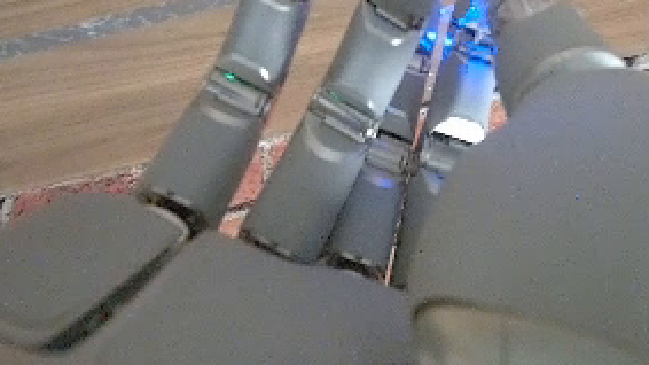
point column 159, row 102 z-depth (cm) = 44.8
point column 118, row 115 to point column 81, row 175 straight line (cm) = 16.4
point column 30, row 203 depth from viewpoint (cm) = 61.3
